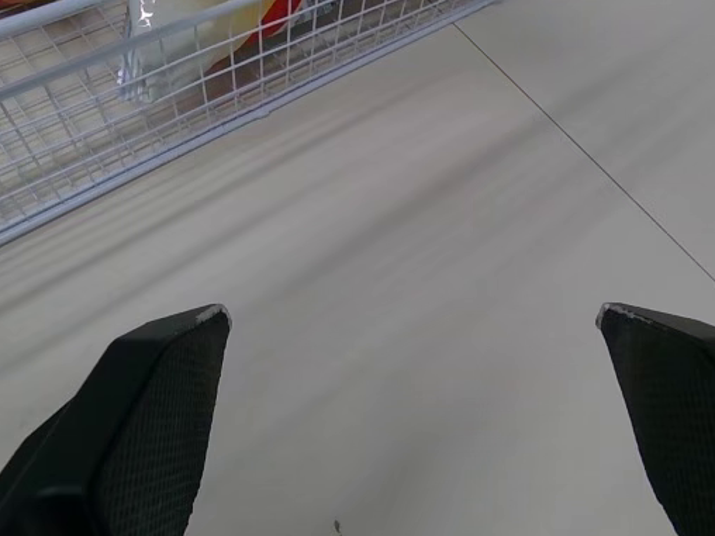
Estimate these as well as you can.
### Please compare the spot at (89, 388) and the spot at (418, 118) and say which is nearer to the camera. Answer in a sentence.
Of the two, the spot at (89, 388) and the spot at (418, 118), the one nearest the camera is the spot at (89, 388).

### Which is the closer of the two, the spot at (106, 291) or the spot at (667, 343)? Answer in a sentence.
Checking the spot at (106, 291) against the spot at (667, 343), the one with less depth is the spot at (667, 343).

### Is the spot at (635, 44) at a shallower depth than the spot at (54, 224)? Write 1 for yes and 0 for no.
0

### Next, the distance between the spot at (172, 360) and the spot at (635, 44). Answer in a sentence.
Taking depth into account, the spot at (172, 360) and the spot at (635, 44) are 33.0 cm apart.

